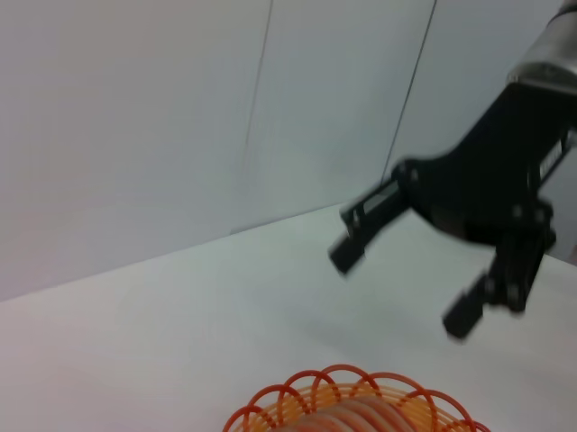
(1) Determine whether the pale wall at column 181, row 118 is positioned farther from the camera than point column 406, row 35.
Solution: no
